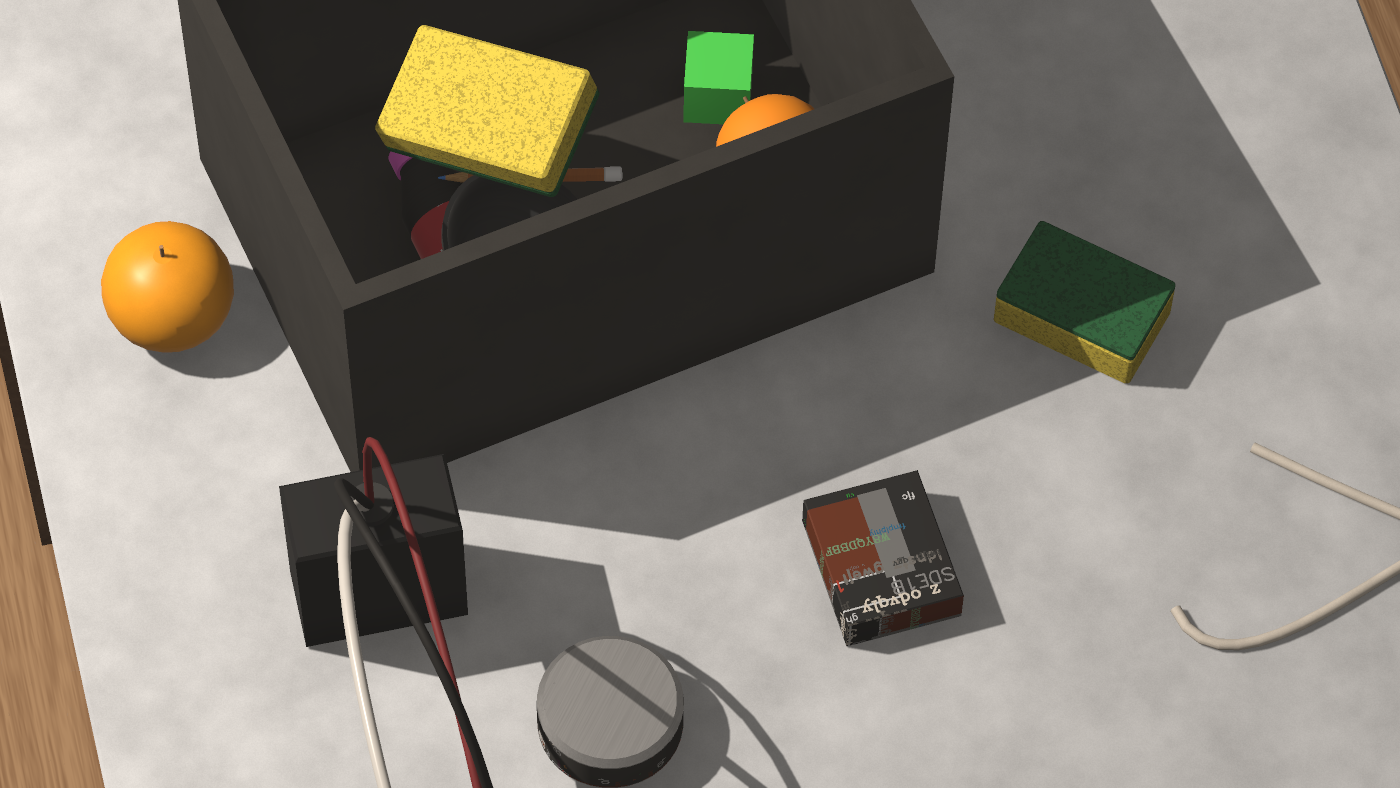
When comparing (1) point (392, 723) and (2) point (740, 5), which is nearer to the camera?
(1) point (392, 723)

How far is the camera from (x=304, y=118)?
3.08 meters

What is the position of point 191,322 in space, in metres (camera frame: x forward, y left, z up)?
(2.975, 0.303, 0.043)

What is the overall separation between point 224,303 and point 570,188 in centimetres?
23.6

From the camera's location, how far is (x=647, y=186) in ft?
9.28

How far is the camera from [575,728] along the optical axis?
2.86 metres

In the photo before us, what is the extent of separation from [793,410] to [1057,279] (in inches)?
7.02

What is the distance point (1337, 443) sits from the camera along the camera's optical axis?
300.2cm

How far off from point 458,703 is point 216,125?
0.56 meters

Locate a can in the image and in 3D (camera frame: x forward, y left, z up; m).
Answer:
[610, 711], at (2.870, 0.052, -0.183)

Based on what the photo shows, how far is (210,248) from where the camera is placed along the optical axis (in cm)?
298.8

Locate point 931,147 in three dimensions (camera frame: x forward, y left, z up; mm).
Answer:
(2925, -136, 145)

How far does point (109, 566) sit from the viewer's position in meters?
2.95

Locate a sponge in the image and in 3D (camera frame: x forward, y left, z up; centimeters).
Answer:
(487, 110), at (295.3, 12.6, 16.8)

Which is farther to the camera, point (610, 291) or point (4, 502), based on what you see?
point (4, 502)

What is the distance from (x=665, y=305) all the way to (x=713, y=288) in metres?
0.03

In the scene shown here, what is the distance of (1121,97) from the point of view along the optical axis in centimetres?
312.2

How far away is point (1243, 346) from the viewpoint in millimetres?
3034

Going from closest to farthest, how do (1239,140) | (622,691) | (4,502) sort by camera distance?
(622,691), (1239,140), (4,502)
